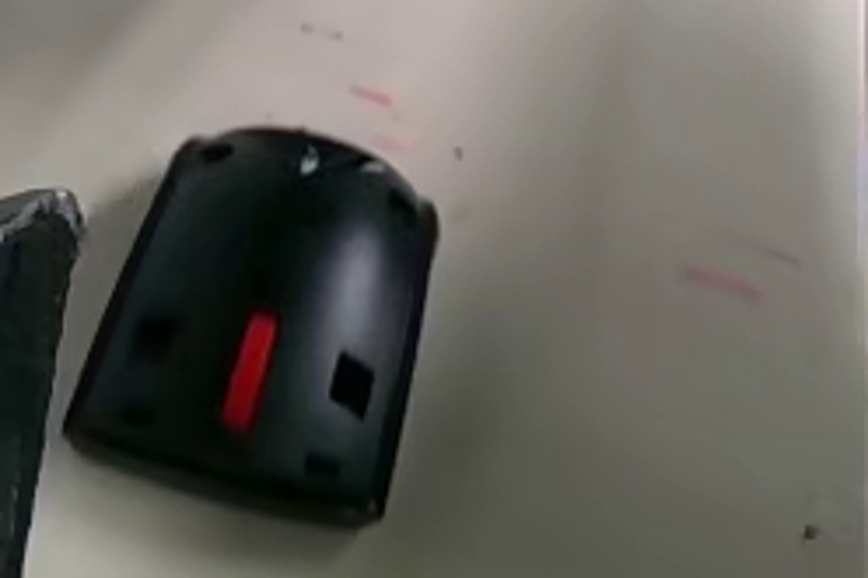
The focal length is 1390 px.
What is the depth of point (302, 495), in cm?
23.8
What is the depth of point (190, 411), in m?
0.24
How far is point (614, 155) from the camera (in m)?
0.36
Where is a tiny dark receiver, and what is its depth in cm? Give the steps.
Pixel: (246, 380)
Edge pixels: (119, 278), (413, 355)
Size in the image = sqrt((413 - 119)^2 + (355 - 278)^2) = 304 px
Physical size ≈ 5.8 cm
Distance from the camera = focal length * physical size / size in the image = 1390 * 5.8 / 304 = 26.5 cm
